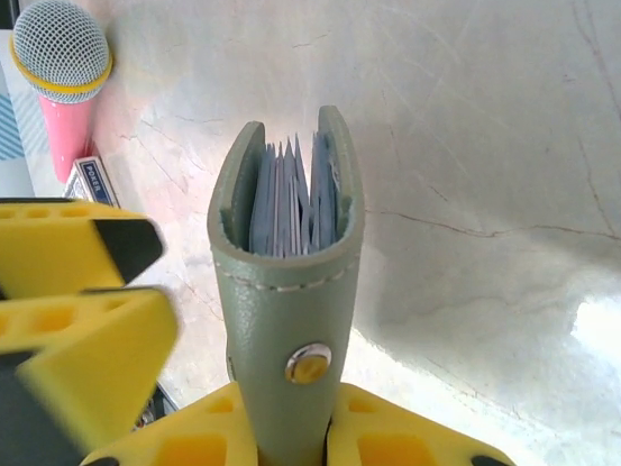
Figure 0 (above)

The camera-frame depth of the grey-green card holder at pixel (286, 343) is 5.5 cm.
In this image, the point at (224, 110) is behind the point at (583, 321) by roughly 8.4 cm.
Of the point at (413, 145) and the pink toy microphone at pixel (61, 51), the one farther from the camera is the pink toy microphone at pixel (61, 51).
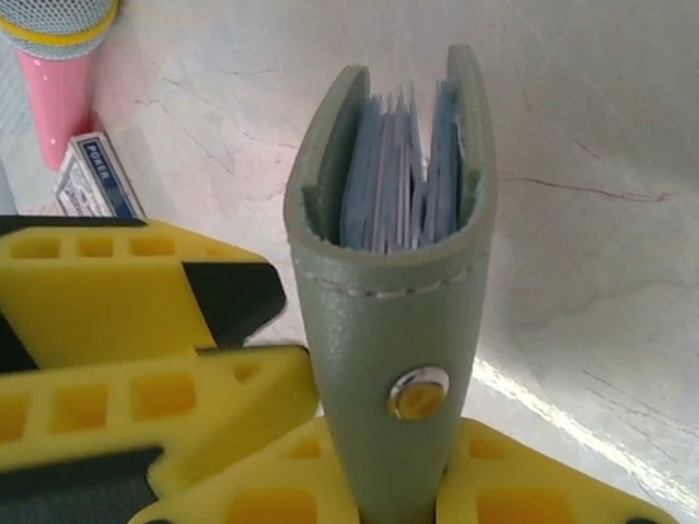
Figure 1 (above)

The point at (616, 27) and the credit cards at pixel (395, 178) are 6.6 cm apart.
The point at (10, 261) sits 12.9 cm from the camera.
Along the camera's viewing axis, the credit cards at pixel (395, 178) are 7.5 cm out.
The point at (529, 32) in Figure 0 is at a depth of 10.0 cm.
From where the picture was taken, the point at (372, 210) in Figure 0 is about 14.8 cm away.
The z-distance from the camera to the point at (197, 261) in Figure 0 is 25.8 cm.
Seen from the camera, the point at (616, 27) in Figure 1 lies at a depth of 10.8 cm.
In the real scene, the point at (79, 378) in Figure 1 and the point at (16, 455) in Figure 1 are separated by 1.6 cm, point to point.
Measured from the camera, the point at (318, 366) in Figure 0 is 5.9 cm away.
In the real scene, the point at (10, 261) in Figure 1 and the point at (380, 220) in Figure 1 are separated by 9.5 cm, point to point.
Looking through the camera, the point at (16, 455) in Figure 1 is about 8.6 cm away.
